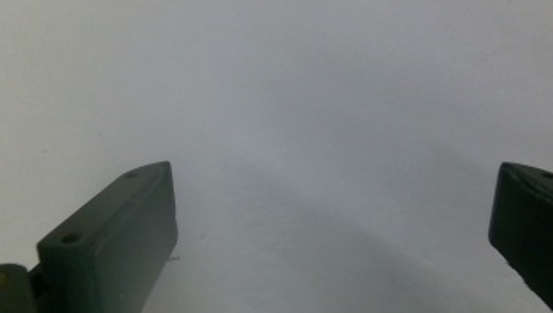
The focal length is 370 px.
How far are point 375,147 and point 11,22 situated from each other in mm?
192

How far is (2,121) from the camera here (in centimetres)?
16.9

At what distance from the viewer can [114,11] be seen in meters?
0.196

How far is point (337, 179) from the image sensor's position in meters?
0.152

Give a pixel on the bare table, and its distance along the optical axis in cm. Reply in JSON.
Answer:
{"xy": [322, 60], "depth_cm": 17.9}

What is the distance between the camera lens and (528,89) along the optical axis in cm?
17.0

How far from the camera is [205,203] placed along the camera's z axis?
150 millimetres

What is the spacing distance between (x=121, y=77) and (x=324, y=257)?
12.4 cm

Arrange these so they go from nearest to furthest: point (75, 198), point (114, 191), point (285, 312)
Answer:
point (114, 191) → point (285, 312) → point (75, 198)

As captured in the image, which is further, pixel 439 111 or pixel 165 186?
pixel 439 111

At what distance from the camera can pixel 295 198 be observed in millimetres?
150

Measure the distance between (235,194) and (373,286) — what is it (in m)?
0.064

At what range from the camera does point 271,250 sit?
5.55 inches

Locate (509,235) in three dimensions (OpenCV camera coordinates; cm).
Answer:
(5.6, 1.9, 8.5)

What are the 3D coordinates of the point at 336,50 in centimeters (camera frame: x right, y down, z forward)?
(3.0, -5.3, 18.2)

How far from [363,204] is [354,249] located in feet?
0.060

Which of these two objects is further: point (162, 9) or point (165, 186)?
point (162, 9)

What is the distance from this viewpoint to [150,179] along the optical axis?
88 mm
